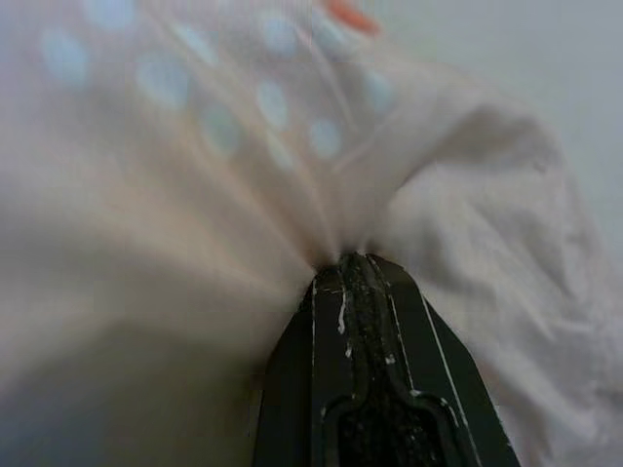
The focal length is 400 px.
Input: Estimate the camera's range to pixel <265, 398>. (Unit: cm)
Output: ~6.3 centimeters
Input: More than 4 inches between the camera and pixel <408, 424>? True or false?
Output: False
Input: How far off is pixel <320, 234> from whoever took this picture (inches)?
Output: ~3.4 inches
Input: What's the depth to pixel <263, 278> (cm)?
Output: ~7.6 centimeters
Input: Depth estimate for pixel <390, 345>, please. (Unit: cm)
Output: ~6.6 centimeters
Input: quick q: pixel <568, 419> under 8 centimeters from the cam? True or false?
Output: False
